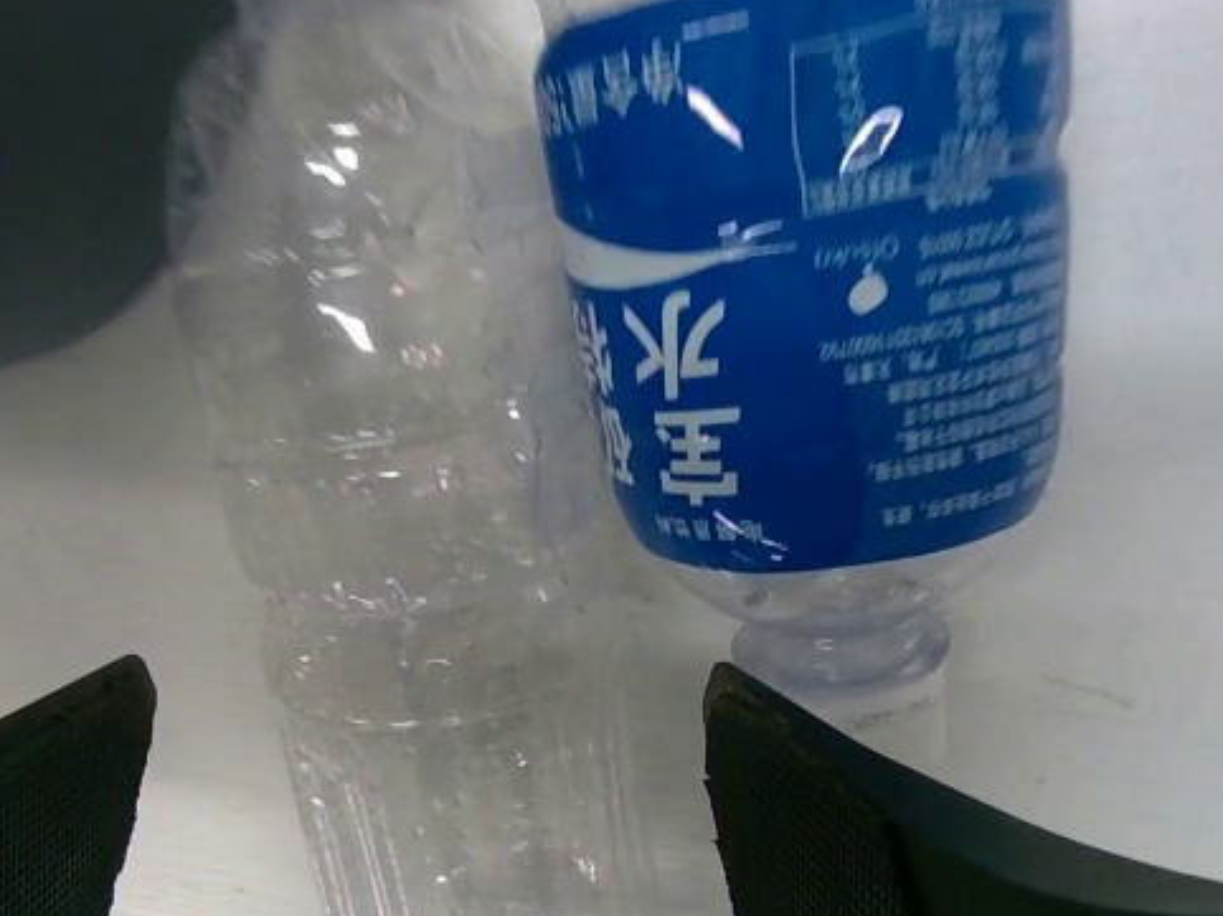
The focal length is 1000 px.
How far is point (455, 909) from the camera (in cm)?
22.2
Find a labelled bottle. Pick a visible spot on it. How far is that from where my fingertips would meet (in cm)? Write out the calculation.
Where the fingertips would meet: at (425, 687), depth ≈ 14.9 cm
Labelled bottle: at (803, 143), depth ≈ 10.5 cm
Forward = object depth − fingertip depth = 10.5 − 14.9 = -4.4 cm
Right of the fingertips ≈ 4.2 cm
Down from the fingertips ≈ -6.2 cm
Straight-line distance = √(forward² + right² + down²) = √((-4.4)² + 4.2² + (-6.2)²) = 8.7 cm
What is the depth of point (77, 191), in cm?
15.9
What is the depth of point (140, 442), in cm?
21.7
